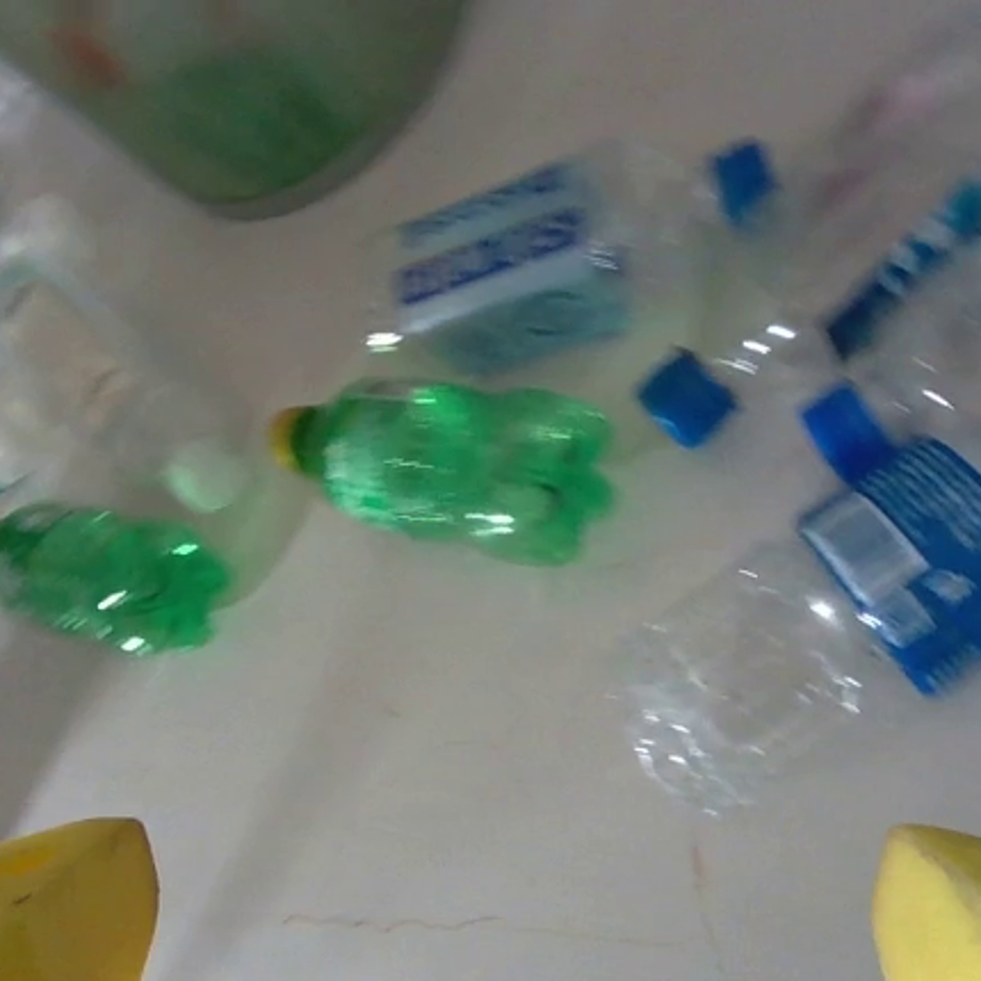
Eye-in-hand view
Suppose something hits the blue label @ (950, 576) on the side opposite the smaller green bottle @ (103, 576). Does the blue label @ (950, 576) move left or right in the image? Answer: Left
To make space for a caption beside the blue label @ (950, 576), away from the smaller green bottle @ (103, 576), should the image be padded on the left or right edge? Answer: Right
